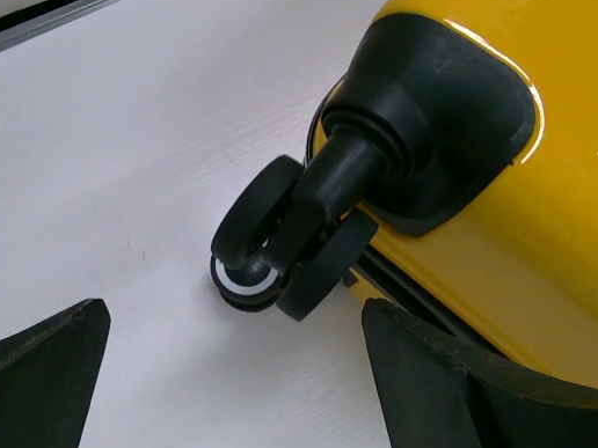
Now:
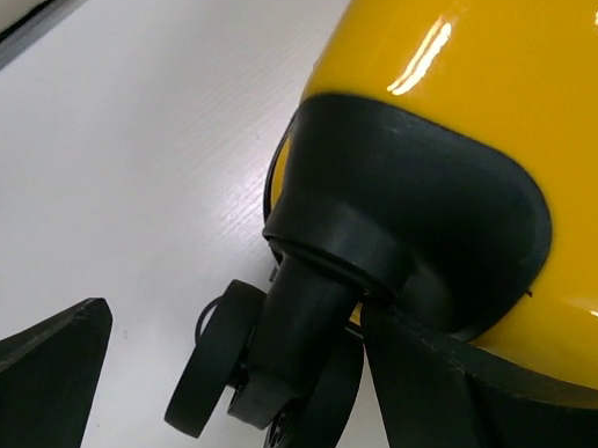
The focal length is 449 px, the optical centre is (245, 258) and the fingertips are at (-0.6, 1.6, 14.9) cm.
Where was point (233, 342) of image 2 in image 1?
[274, 191]
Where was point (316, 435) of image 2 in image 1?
[322, 277]
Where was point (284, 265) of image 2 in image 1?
[332, 136]
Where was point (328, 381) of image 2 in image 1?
[338, 240]
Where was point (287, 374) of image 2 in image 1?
[322, 204]
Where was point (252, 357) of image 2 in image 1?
[293, 194]
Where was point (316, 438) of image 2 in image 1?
[321, 279]
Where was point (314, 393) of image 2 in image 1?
[327, 244]
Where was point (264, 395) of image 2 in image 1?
[292, 230]
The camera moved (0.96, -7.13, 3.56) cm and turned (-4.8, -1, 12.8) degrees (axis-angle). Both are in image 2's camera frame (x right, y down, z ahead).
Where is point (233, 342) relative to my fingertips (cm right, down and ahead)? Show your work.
Same point in image 1: (274, 191)
Lens distortion: small
Corrected for the turn = (274, 191) rotated by (4.8, 1, -12.8) degrees = (262, 146)
Disparity in y = 146 - 342 = -196 px
Pixels from centre = 146 - 258 = -112 px
Depth = (focal length * move down - pixels from centre * move ahead) / disparity = (449 * (-7.13) - (-112) * 3.56) / (-196) = (-3201.37 - (-398.72)) / (-196) = -2802.65 / (-196) = 14.3 cm
Right of the camera = (x - centre x) * depth / focal length = (233 - 245) * 14.3 / 449 = -0.4 cm
Down from the camera = (y - centre y) * depth / focal length = (342 - 258) * 14.3 / 449 = 2.7 cm
Offset = (right, down, depth) - fingertips = (-0.4, 2.7, 14.3) - (-0.6, 1.6, 14.9) = (0.2, 1.1, -0.6) cm
Between the fingers? yes
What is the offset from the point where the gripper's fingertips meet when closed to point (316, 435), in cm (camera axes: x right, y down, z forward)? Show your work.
Same point in image 1: (322, 277)
Lens distortion: small
Corrected for the turn = (322, 277) rotated by (4.8, 1, -12.8) degrees = (328, 221)
Disparity in y = 221 - 435 = -214 px
Pixels from centre = 221 - 258 = -37 px
Depth = (focal length * move down - pixels from centre * move ahead) / disparity = (449 * (-7.13) - (-37) * 3.56) / (-214) = (-3201.37 - (-131.72)) / (-214) = -3069.65 / (-214) = 14.3 cm
Right of the camera = (x - centre x) * depth / focal length = (316 - 245) * 14.3 / 449 = 2.3 cm
Down from the camera = (y - centre y) * depth / focal length = (435 - 258) * 14.3 / 449 = 5.6 cm
Offset = (right, down, depth) - fingertips = (2.3, 5.6, 14.3) - (-0.6, 1.6, 14.9) = (2.9, 4.0, -0.6) cm
Between the fingers? no
